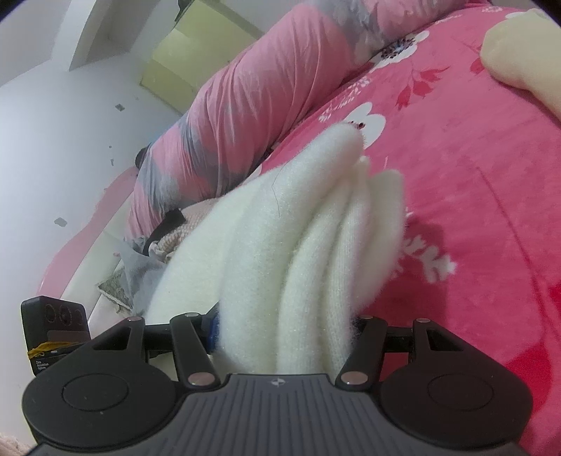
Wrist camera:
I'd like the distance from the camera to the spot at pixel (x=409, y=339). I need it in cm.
The spot at pixel (x=409, y=339) sits about 8.0 cm away.
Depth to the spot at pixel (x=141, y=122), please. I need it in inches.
Its depth is about 74.2 in.
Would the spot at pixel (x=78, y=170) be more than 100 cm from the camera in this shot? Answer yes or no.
Yes.
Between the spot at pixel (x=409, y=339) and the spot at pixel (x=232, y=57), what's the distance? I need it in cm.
They're about 234.3 cm apart.
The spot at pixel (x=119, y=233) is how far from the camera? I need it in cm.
I'd say 135.7 cm.
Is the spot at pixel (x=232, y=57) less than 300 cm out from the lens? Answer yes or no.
Yes.
